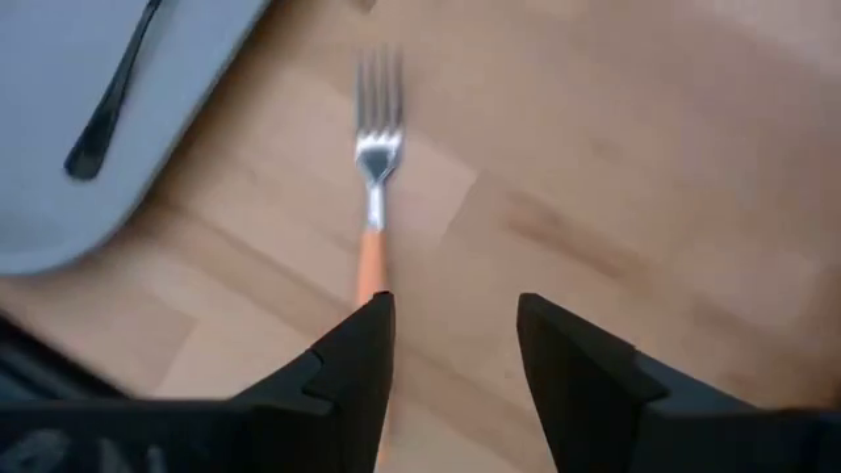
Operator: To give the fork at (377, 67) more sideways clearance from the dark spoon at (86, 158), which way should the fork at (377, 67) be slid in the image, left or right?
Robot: Right.
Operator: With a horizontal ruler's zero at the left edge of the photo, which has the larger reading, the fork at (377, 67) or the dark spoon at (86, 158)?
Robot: The fork.
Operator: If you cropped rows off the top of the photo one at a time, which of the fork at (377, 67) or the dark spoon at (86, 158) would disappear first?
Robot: The fork.
